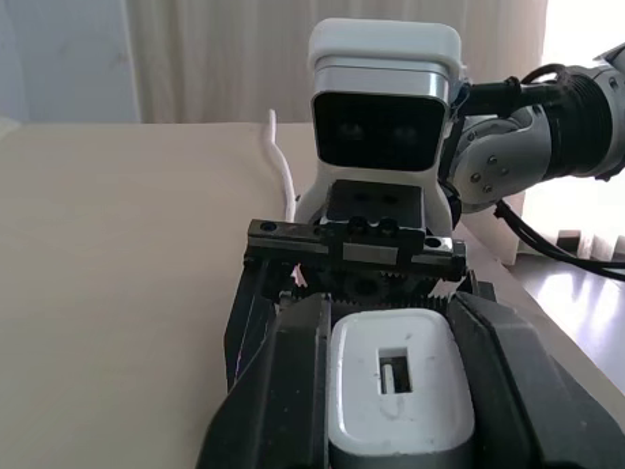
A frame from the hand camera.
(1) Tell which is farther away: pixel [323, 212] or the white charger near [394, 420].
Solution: Pixel [323, 212] is the farther one.
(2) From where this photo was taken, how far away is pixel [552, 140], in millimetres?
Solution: Estimated at 273 millimetres.
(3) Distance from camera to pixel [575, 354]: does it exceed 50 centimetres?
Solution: No
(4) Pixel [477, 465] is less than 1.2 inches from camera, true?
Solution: No
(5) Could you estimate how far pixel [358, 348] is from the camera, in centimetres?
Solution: It's about 8.5 centimetres away.
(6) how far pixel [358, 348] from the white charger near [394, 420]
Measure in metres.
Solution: ~0.016 metres
